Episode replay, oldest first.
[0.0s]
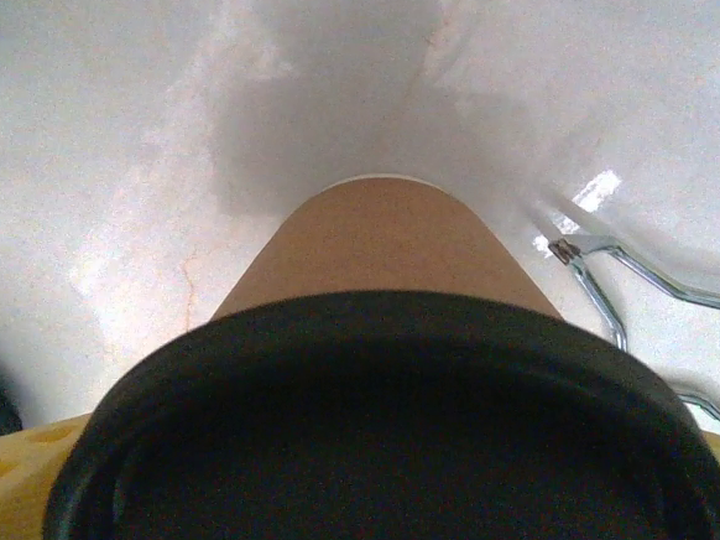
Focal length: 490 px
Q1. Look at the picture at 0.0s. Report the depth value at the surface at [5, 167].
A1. 13.1 cm

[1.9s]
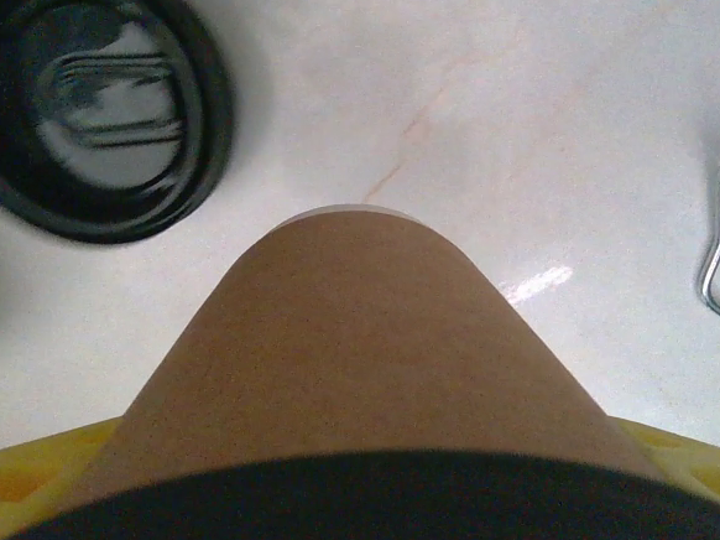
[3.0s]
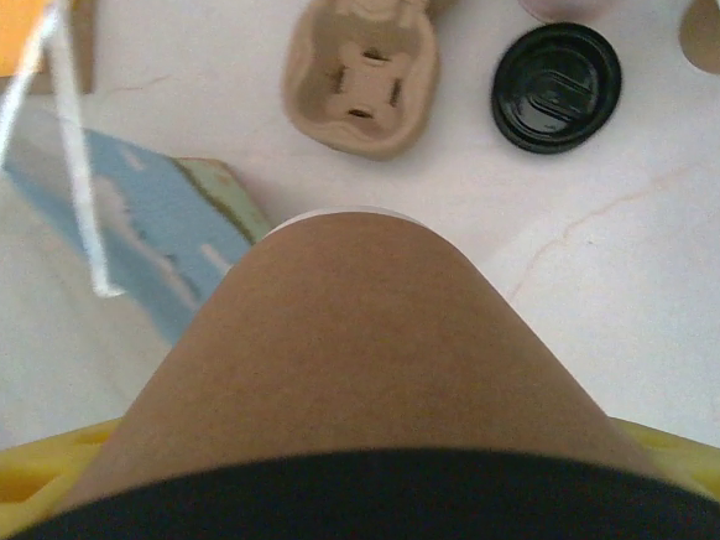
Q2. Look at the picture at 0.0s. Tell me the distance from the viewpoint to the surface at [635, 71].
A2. 11.6 cm

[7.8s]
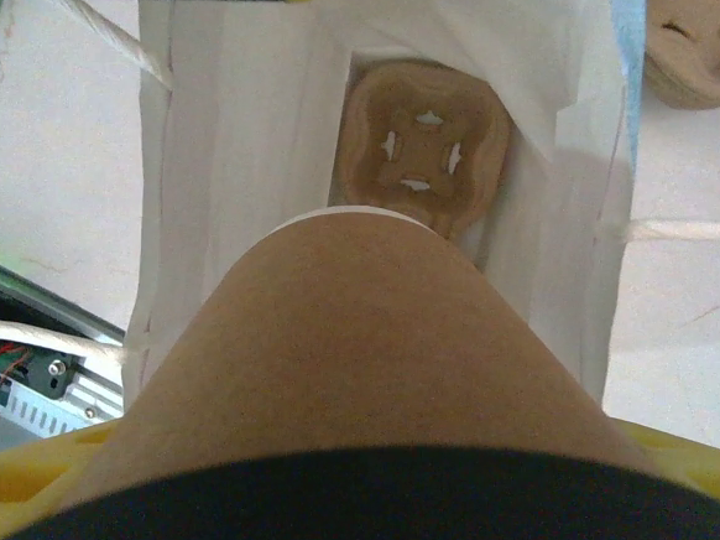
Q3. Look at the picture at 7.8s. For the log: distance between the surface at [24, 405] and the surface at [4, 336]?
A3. 7.6 cm

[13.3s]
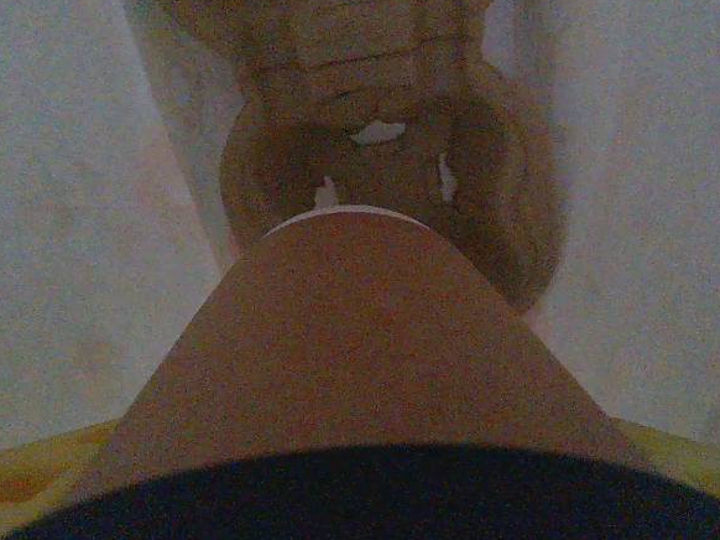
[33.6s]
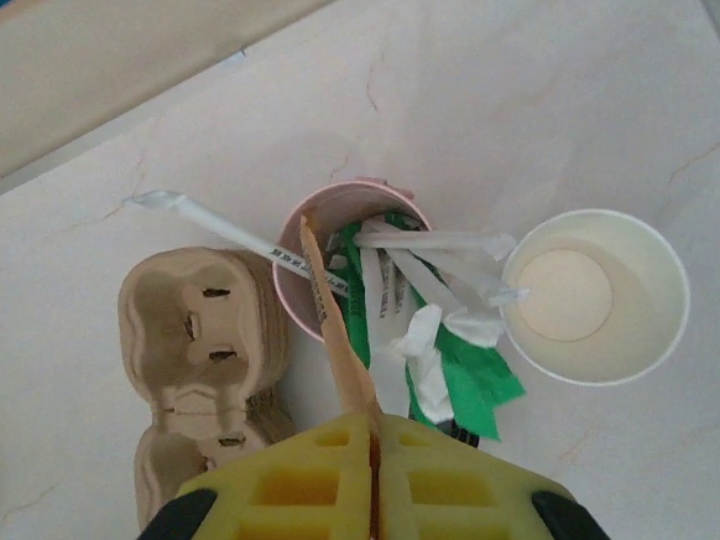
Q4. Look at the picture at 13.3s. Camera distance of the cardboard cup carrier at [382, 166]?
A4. 19.8 cm

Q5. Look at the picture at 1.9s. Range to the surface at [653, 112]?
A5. 18.1 cm

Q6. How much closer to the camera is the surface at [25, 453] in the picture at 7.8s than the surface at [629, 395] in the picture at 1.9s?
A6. 15.8 cm

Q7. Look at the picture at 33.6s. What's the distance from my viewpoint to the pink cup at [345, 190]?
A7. 28.3 cm

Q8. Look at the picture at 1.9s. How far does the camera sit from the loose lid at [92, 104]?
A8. 16.2 cm

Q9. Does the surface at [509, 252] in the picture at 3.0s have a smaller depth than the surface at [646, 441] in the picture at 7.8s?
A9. nope

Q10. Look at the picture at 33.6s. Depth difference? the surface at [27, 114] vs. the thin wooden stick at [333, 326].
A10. 28.6 cm

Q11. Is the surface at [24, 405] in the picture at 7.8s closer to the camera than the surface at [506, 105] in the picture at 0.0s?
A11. nope

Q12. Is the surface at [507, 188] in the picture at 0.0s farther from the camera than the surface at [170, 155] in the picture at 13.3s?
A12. nope

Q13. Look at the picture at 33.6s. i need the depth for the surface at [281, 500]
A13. 7.2 cm

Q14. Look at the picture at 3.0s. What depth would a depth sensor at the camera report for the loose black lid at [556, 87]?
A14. 36.1 cm

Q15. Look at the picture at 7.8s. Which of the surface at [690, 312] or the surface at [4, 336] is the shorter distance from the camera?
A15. the surface at [690, 312]

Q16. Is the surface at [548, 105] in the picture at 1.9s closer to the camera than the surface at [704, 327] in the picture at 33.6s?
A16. yep

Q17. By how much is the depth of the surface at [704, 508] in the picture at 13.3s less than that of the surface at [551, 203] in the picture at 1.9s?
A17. 13.7 cm

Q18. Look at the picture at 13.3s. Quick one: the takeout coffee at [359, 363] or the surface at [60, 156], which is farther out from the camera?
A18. the surface at [60, 156]

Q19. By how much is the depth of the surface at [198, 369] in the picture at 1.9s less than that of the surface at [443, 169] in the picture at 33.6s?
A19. 30.9 cm

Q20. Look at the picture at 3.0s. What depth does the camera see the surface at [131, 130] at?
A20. 47.1 cm

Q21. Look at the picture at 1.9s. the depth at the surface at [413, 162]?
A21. 19.2 cm

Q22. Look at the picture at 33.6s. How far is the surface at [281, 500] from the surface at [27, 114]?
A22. 48.9 cm

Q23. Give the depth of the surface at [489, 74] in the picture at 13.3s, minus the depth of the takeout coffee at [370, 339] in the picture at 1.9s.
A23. 10.6 cm

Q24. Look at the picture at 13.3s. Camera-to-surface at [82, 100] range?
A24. 18.5 cm

